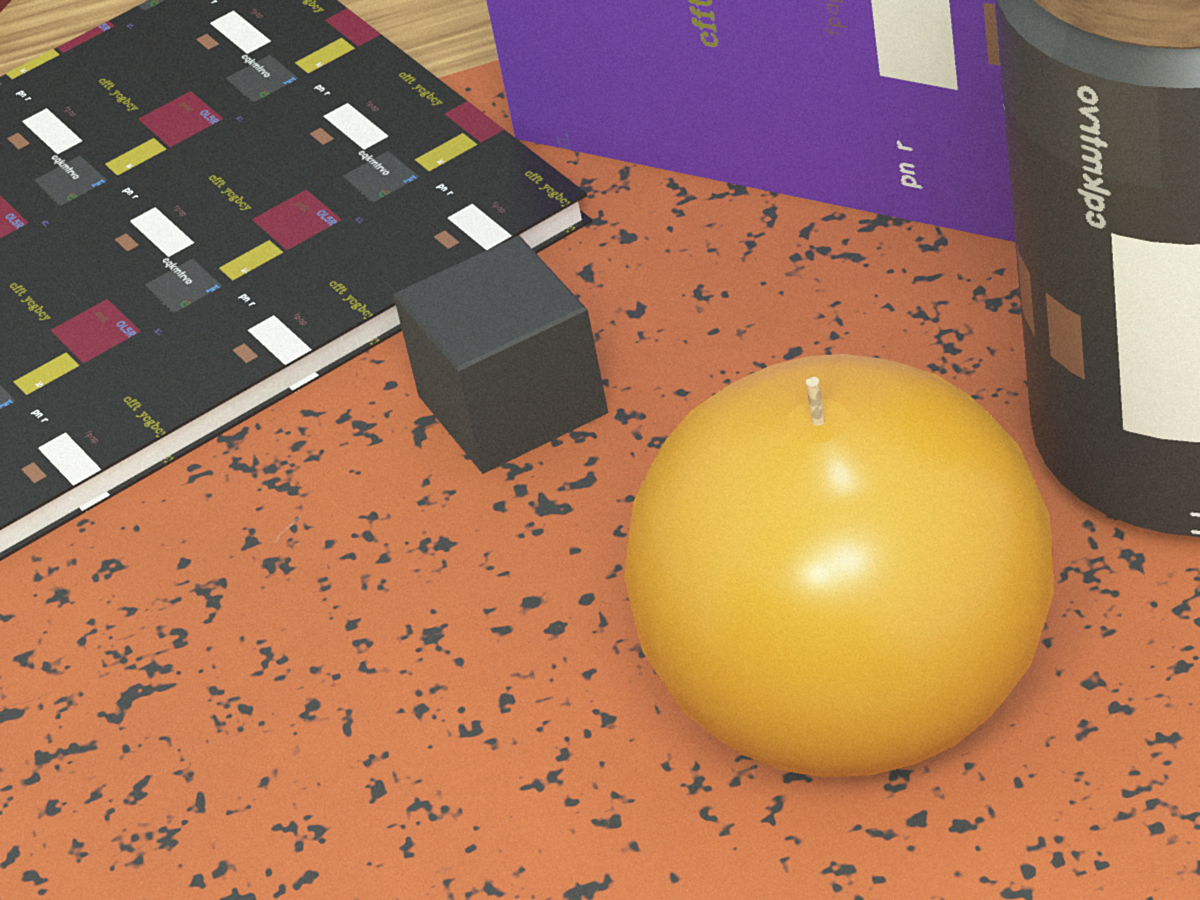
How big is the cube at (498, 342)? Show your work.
Real size: about 4.5 cm
Endpoints: (461, 263), (545, 443)
Apparent size = sqrt((545 - 461)^2 + (443 - 263)^2) = 199 px
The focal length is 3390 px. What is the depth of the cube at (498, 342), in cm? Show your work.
Distance from the camera = focal length * real size / apparent size = 3390 * 4.5 / 199 = 76.7 cm
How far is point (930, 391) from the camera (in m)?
0.65
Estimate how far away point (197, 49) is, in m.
0.88
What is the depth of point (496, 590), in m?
0.73
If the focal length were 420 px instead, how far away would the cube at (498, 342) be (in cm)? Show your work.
Distance from the camera = focal length * real size / apparent size = 420 * 4.5 / 199 = 9.5 cm
